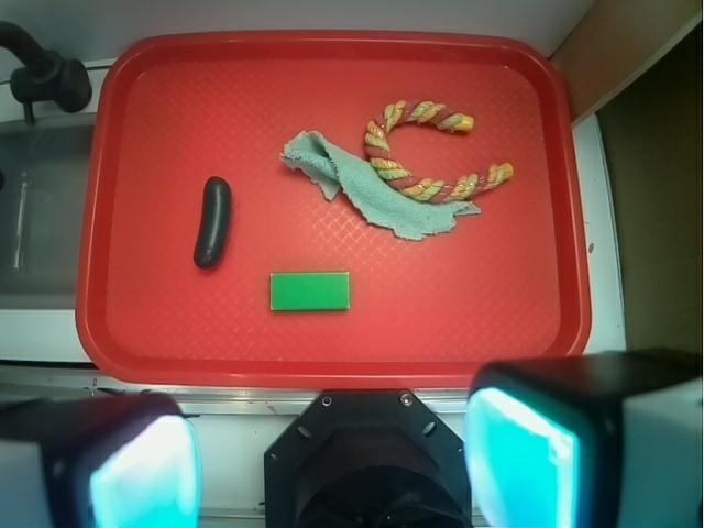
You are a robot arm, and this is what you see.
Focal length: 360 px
- I need to know: is pixel (271, 480) nearer the camera than pixel (242, 177) is? (Y/N)
= Y
- Depth to pixel (612, 154), please. In cm, please. Number only.
= 30.4
- Depth of pixel (531, 341) from the viewer in cm? Number only.
= 28.5
- At what distance from the camera does pixel (72, 20) appear in cm? Number only.
= 27.2
- camera to pixel (245, 355) distance pls
In cm, please. Number only.
= 27.7
